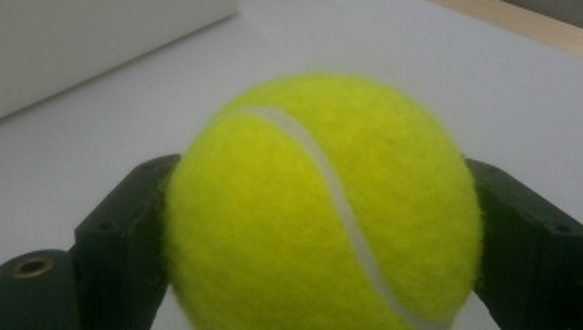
Is pixel (323, 275) at a shallower depth than pixel (98, 72)? Reply YES or NO. Answer: YES.
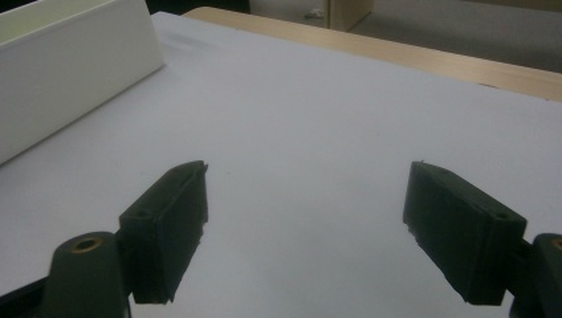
Is pixel (561, 114) at a shallower depth than pixel (179, 41)? Reply YES or NO. Answer: YES.
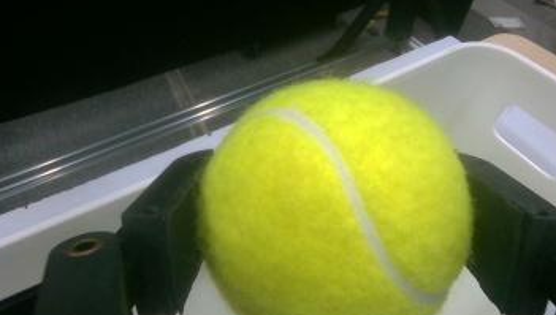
Is pixel (349, 102) at a shallower depth than pixel (106, 217)? Reply YES or NO. Answer: YES.
